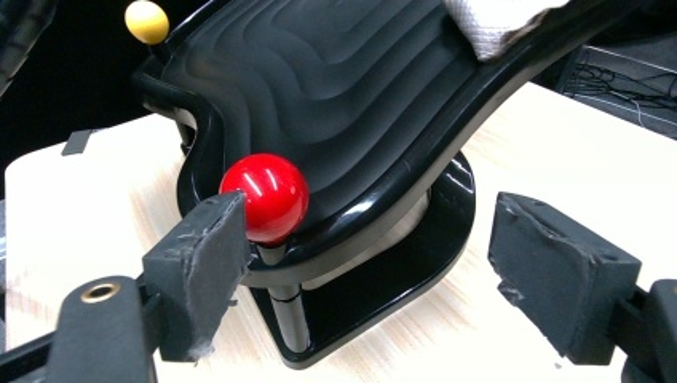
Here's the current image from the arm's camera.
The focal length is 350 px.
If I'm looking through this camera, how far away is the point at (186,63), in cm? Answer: 28.4 cm.
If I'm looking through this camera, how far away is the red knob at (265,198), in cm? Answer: 10.8 cm.
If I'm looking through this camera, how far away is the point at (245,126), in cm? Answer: 20.8 cm.
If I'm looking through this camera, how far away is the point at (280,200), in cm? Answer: 11.5 cm.
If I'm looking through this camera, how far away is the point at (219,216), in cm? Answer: 8.2 cm.
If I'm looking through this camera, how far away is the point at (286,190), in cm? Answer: 12.1 cm.
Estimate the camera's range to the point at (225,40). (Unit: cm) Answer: 27.4 cm.
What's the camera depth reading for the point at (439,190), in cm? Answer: 31.1 cm.
